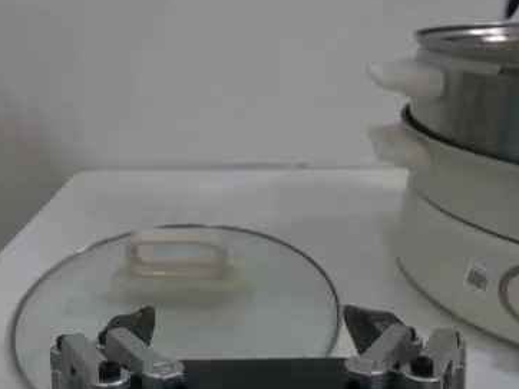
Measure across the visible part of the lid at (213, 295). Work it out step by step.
Physical size ≈ 28.7 cm
Edge pixels: (11, 329), (328, 277)
Size in pixels = √((328 - 11)² + (329 - 277)²) = 321 px
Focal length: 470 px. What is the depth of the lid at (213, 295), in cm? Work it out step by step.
Depth = focal length × physical size / size in pixels = 470 × 28.7 / 321 = 42.0 cm
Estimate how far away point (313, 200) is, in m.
0.626
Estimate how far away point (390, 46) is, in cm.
65.7
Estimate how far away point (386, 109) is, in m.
0.693
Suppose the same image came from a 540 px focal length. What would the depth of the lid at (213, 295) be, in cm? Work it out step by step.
Depth = focal length × physical size / size in pixels = 540 × 28.7 / 321 = 48.3 cm
